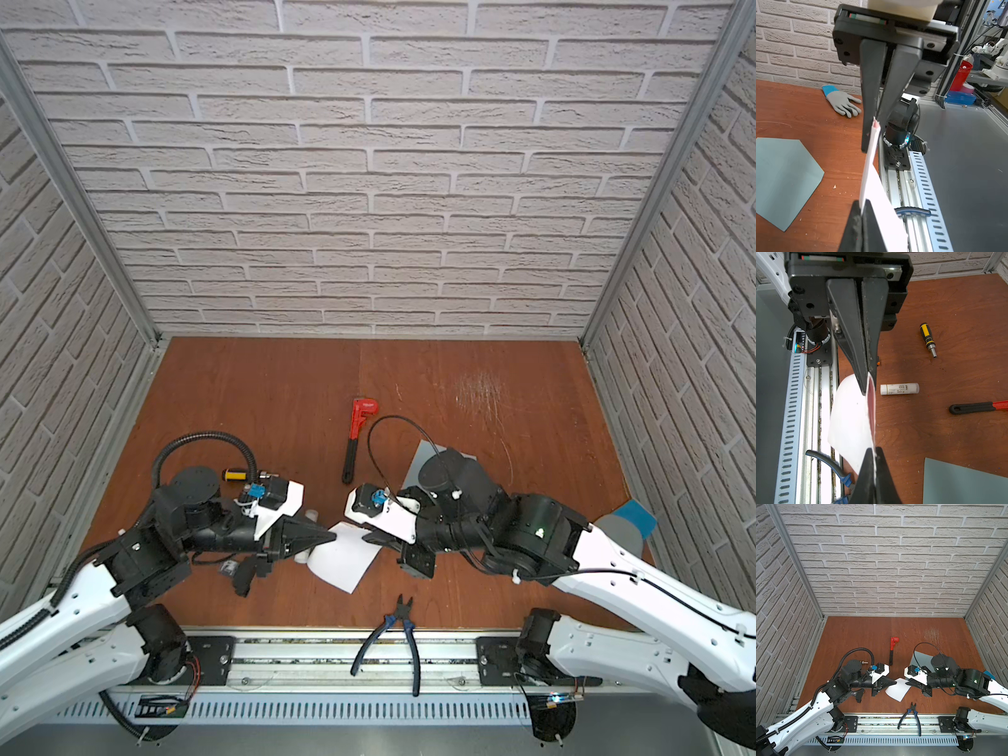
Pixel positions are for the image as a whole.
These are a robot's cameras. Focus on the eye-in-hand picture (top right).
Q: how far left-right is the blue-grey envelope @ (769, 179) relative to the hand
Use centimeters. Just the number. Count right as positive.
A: -20.7
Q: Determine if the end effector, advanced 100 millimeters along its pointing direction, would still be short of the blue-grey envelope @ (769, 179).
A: Yes
